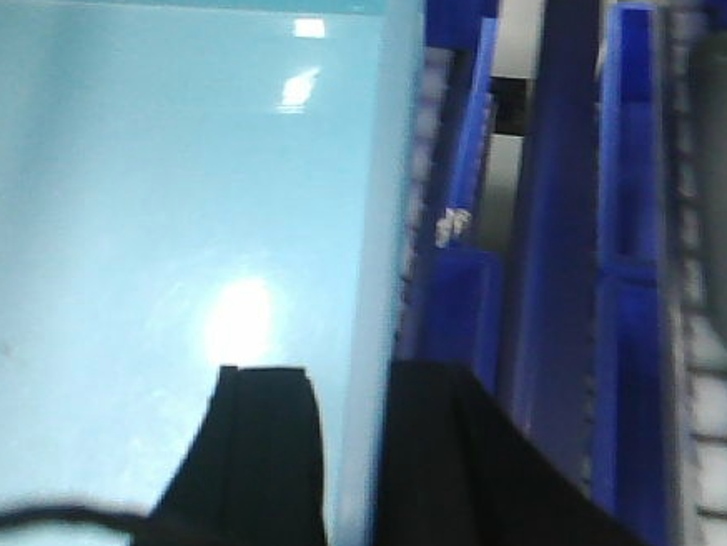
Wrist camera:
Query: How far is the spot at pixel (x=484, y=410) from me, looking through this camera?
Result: In camera coordinates, the spot at pixel (x=484, y=410) has a depth of 10.5 centimeters.
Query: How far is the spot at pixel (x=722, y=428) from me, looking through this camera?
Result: In camera coordinates, the spot at pixel (x=722, y=428) has a depth of 41.5 centimeters.
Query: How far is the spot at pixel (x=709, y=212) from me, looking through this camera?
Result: In camera coordinates, the spot at pixel (x=709, y=212) has a depth of 48.5 centimeters.
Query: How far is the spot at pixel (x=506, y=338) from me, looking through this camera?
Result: In camera coordinates, the spot at pixel (x=506, y=338) has a depth of 44.4 centimeters.
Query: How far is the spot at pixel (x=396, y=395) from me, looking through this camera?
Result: In camera coordinates, the spot at pixel (x=396, y=395) has a depth of 10.8 centimeters.
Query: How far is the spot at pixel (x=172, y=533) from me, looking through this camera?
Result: In camera coordinates, the spot at pixel (x=172, y=533) has a depth of 8.0 centimeters.
